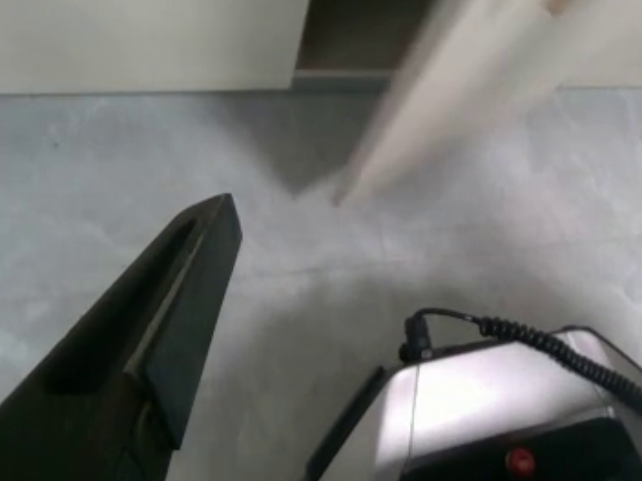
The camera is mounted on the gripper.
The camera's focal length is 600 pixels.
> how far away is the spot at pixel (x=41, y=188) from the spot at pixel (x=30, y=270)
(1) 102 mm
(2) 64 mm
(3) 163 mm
(1) 102 mm
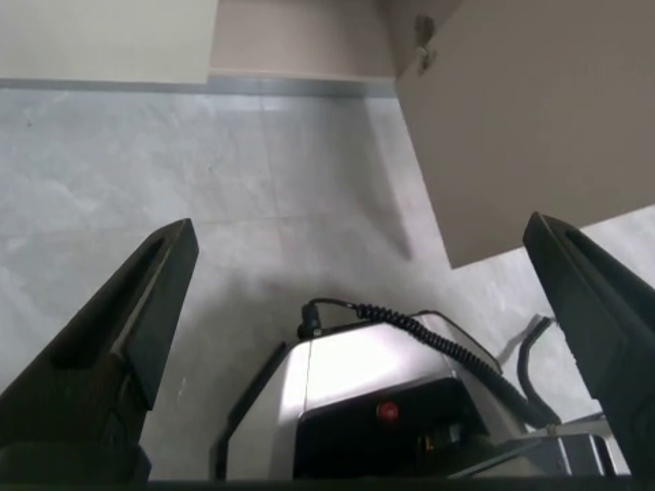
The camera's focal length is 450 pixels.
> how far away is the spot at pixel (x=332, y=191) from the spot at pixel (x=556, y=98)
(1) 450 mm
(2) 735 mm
(1) 450 mm
